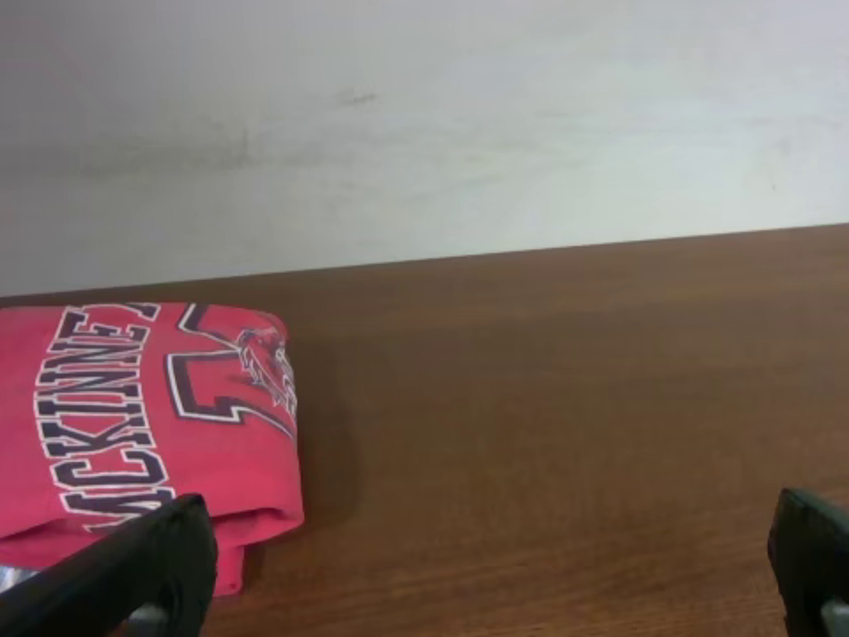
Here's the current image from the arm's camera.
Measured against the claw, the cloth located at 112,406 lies left.
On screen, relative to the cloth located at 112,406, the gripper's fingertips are lower.
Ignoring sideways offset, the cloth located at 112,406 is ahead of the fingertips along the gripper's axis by 164 mm.
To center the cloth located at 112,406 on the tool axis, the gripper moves 191 mm left and 91 mm down.
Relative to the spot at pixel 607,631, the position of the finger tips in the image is higher.
